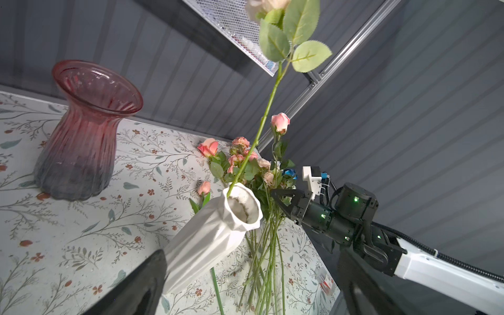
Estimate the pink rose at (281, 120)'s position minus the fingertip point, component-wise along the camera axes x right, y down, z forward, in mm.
[80, -147, 396]

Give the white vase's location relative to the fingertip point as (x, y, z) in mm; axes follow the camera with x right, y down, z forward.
[-53, 47, 147]

